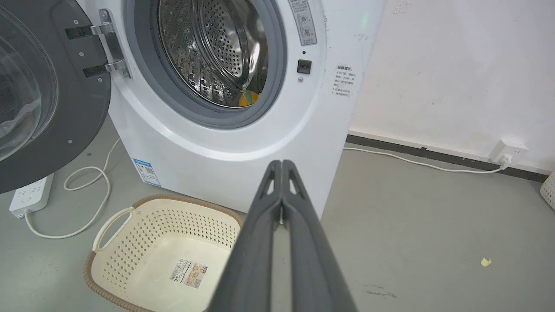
Prompt: how far behind point (94, 11), depth-wise, is point (439, 31)?
Response: 270 mm

Prompt: If I'm looking through this camera, how far away is point (60, 298)?
Response: 502 mm

Prompt: How far is point (151, 46) from where the picture was taken?
Response: 488 mm

